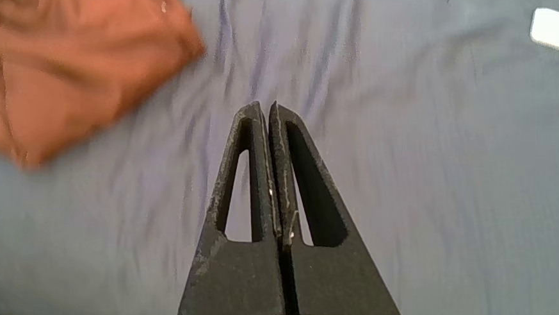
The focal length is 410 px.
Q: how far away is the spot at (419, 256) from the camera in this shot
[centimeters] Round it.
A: 38
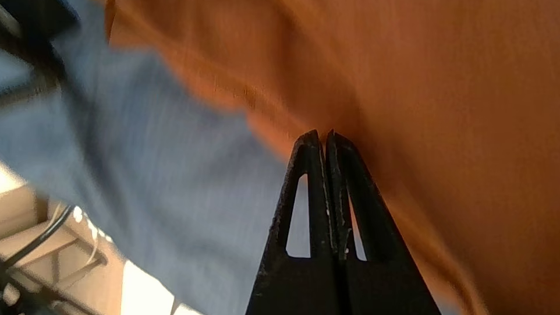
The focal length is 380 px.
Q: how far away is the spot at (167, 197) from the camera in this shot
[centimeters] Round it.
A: 21
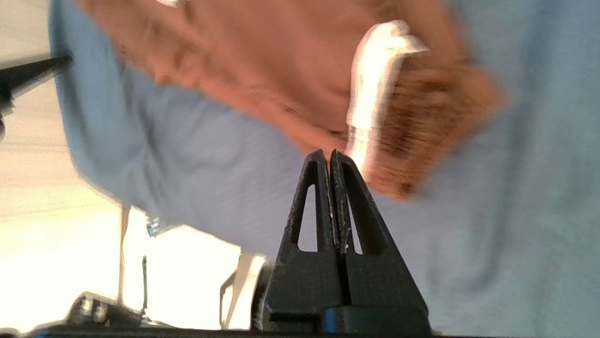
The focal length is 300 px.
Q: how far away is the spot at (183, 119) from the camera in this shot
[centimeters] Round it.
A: 38
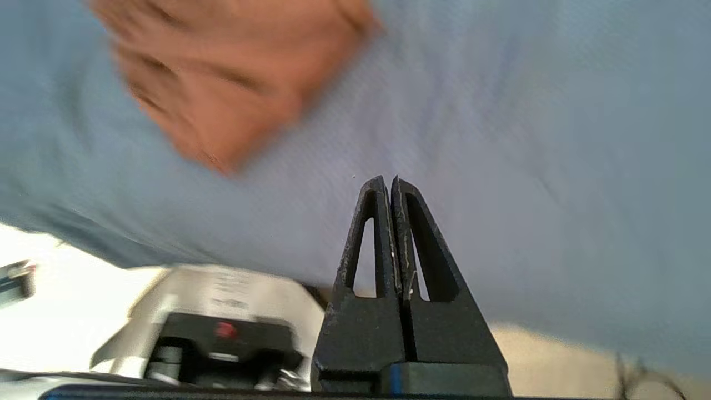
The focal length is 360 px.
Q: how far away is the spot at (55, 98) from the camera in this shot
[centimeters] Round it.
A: 42
